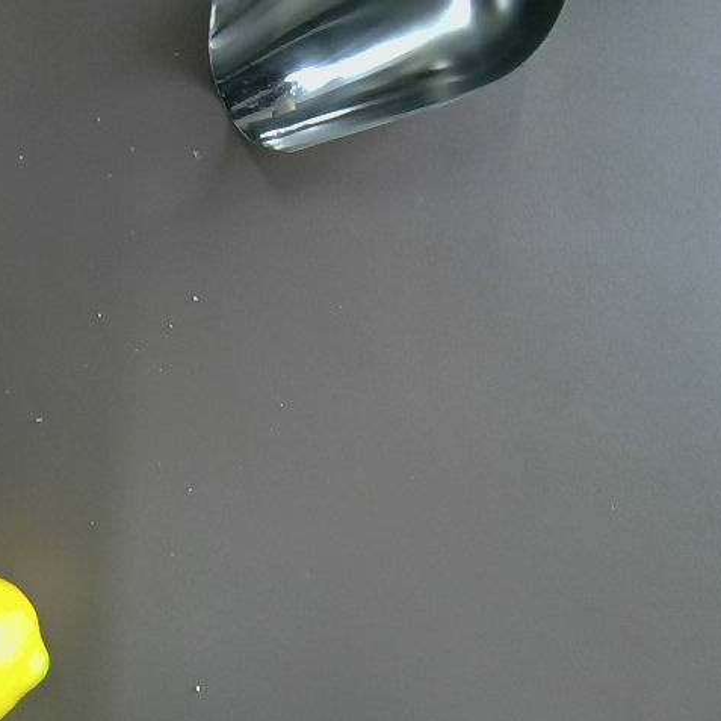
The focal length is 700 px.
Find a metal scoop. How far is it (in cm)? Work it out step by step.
Location: (309, 71)
Opposite edges: (215, 75), (501, 75)
Size in the image = 501 - 215 = 286 px
Physical size ≈ 11.8 cm
Distance from the camera = focal length · physical size / size in the image = 700 · 11.8 / 286 = 28.9 cm
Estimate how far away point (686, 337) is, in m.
0.332
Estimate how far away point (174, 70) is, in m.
0.307
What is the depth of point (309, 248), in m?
0.318
